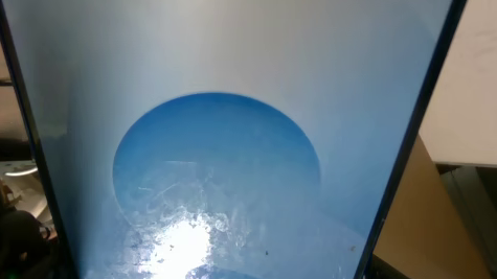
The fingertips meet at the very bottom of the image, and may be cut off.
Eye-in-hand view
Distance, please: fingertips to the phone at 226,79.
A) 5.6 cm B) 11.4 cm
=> A
